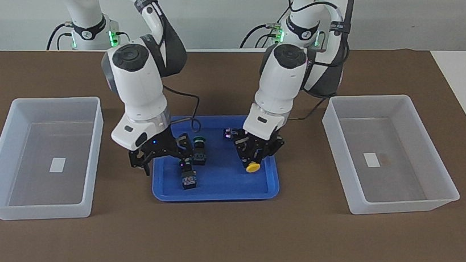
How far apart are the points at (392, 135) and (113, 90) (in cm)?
83.1
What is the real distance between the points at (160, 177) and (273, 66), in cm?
43.0
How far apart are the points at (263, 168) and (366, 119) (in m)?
0.379
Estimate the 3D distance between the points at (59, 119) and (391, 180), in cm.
97.0
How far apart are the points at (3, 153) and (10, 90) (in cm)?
30.8
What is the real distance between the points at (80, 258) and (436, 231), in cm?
88.6
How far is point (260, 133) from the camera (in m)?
0.756
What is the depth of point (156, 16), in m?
0.745
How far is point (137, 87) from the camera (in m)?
0.645
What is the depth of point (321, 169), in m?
0.977
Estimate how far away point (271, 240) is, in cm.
86.0
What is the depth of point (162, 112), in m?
0.710
